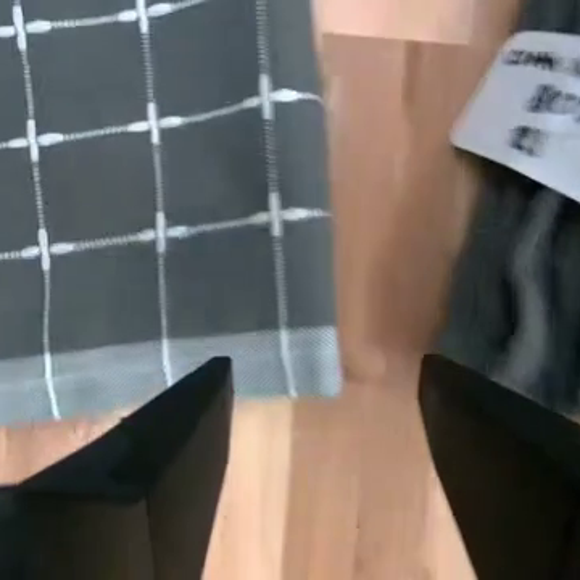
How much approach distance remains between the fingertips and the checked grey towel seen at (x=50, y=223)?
5.2 centimetres
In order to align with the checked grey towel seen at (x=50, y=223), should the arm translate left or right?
left
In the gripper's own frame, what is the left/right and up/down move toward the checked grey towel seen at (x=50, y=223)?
7.7 centimetres to the left and 2.1 centimetres up
